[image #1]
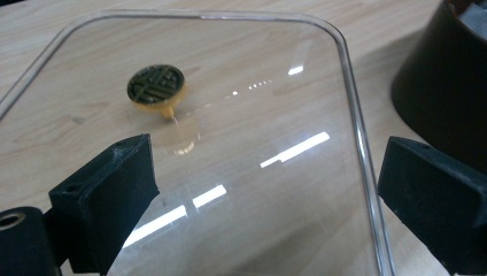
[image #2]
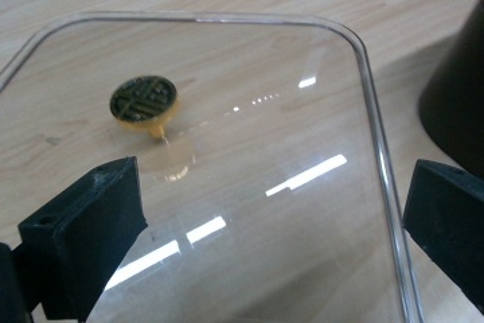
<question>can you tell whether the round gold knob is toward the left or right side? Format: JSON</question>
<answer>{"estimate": "left"}</answer>
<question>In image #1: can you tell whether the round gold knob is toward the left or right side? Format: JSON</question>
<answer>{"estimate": "left"}</answer>
